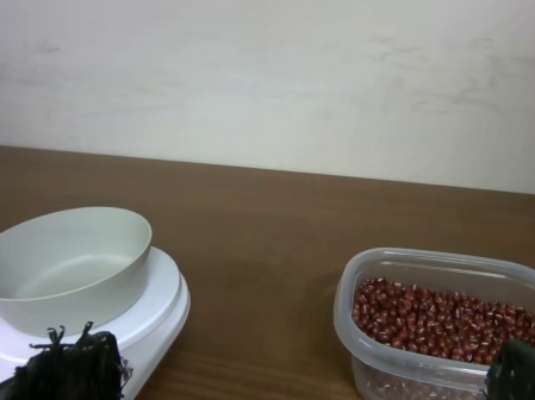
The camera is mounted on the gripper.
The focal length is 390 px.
**Question:** Relative to the gripper, is the bowl at x=56, y=273 on the right or the left in this photo? Return JSON.
**Answer:** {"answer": "left"}

**Question:** Would the fingertips stop short of being level with the bowl at x=56, y=273 if the gripper moved 8 centimeters the way it points? Return JSON.
**Answer:** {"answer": true}

